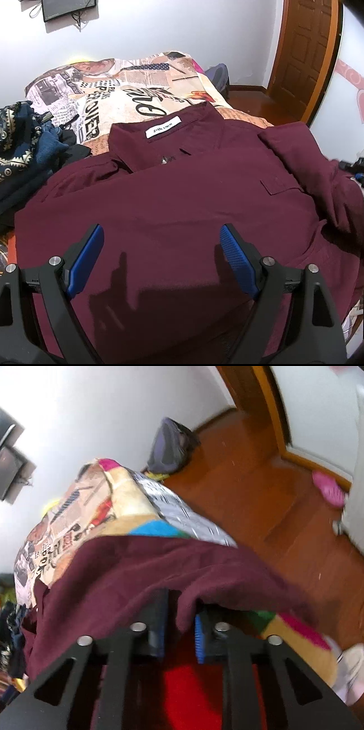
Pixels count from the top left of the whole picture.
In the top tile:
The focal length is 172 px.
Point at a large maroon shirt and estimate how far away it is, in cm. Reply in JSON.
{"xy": [175, 202], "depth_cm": 18.8}
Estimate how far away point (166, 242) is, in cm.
16.1
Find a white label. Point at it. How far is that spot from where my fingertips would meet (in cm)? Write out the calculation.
Where the fingertips would meet: pixel (161, 225), depth ≈ 13.1 cm
White label: pixel (163, 129), depth ≈ 27.5 cm
Ahead = object depth - fingertip depth = 27.5 - 13.1 = 14.4 cm
Right of the fingertips ≈ 0.2 cm
Down from the fingertips ≈ -11.9 cm
Straight-line distance = sqrt(ahead^2 + right^2 + down^2) = sqrt(14.4^2 + 0.2^2 + (-11.9)^2) = 18.7 cm
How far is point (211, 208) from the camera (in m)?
0.172
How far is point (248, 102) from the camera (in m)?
1.496
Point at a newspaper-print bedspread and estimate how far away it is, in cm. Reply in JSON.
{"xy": [134, 84], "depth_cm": 52.7}
